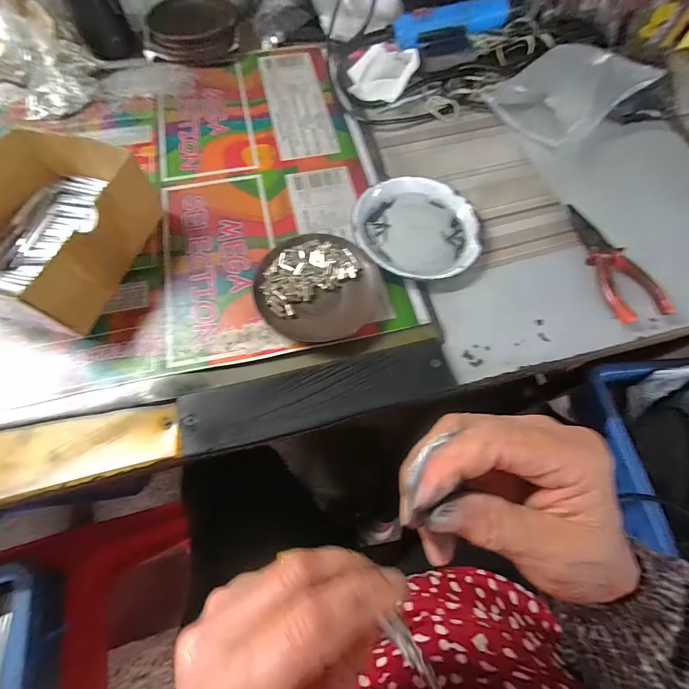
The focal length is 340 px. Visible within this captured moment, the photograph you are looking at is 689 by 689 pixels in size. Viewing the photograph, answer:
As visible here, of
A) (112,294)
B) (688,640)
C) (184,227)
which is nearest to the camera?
(688,640)

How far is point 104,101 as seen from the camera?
42.6 cm

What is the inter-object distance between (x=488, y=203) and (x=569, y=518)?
1.159 feet

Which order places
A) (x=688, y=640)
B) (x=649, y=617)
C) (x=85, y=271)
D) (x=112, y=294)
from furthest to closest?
1. (x=112, y=294)
2. (x=85, y=271)
3. (x=688, y=640)
4. (x=649, y=617)

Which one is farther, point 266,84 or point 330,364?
point 266,84

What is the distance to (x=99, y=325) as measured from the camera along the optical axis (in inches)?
12.10

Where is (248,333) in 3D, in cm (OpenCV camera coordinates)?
(-8.8, -1.0, 31.0)

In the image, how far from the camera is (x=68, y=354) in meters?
0.294

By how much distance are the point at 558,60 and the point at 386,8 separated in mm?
231

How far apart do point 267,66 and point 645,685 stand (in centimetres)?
69.0

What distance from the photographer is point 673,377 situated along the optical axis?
0.411m

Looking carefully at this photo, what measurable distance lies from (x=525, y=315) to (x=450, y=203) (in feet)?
0.484

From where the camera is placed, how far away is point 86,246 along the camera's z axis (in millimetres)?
277

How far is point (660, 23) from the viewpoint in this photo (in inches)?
18.98

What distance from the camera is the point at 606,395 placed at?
396mm

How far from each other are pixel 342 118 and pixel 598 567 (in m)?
0.491

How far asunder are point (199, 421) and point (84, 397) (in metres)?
0.100

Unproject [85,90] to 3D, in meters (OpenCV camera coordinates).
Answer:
(-0.319, -0.313, 0.418)

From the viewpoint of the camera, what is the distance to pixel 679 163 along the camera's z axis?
433 millimetres

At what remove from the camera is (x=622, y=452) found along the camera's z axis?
0.372 meters

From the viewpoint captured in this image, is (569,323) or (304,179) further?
(304,179)

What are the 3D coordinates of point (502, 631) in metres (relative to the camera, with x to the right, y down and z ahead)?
(0.124, 0.226, 0.266)

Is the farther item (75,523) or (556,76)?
(75,523)
